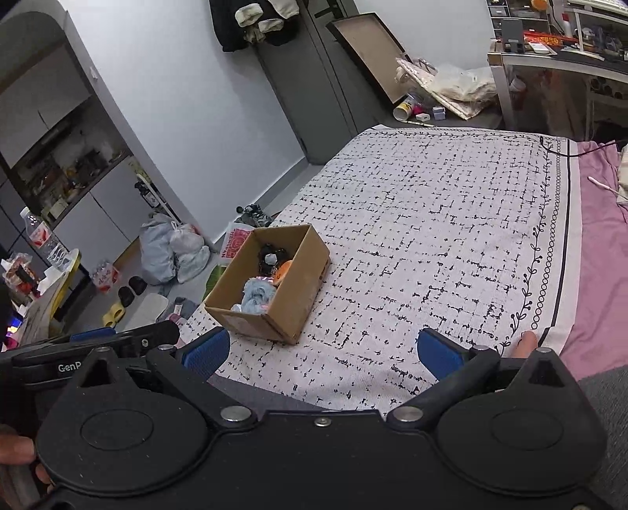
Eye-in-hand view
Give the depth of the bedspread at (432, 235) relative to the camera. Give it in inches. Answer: 19.7
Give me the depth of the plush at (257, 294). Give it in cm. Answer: 49.4
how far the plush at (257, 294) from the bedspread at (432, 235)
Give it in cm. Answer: 32.5
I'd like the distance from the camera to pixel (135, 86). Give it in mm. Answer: 1031
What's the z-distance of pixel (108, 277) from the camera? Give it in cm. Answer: 193.4
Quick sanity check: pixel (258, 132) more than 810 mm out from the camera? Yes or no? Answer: Yes
